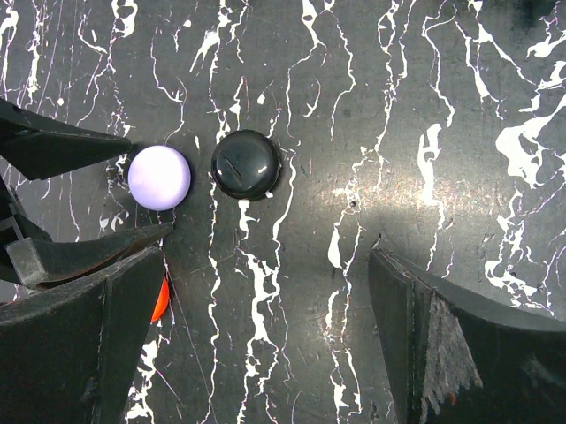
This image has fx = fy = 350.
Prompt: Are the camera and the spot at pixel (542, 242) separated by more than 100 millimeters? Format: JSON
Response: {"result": true}

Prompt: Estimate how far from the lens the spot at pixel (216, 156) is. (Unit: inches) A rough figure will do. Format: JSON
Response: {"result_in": 10}

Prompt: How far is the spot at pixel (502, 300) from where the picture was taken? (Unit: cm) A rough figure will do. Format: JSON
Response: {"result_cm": 21}

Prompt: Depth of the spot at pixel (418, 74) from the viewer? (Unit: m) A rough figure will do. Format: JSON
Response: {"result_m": 0.23}

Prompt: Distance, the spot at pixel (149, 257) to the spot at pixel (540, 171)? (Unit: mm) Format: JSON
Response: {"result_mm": 224}

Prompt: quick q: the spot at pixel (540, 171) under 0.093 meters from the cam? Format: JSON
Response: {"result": false}

